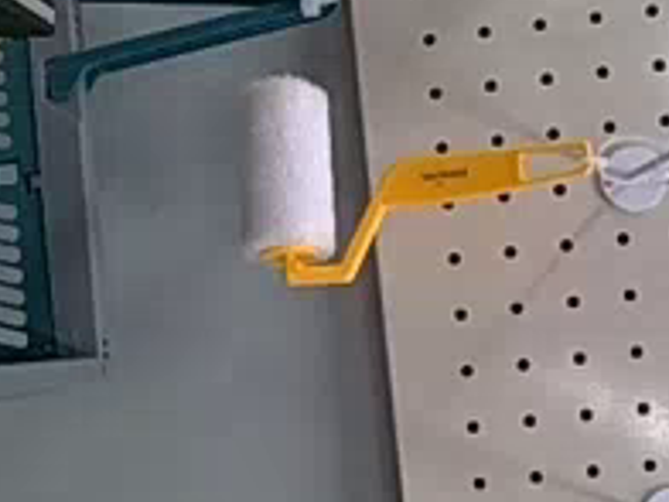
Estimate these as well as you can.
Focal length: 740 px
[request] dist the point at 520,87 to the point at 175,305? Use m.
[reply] 0.225 metres
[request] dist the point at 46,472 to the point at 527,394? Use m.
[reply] 0.278 metres
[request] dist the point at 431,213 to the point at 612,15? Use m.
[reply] 0.139 metres
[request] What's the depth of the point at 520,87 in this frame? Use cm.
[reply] 38.2 centimetres
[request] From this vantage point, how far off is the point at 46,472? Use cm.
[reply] 43.5 centimetres
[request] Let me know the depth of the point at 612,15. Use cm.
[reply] 37.8 centimetres
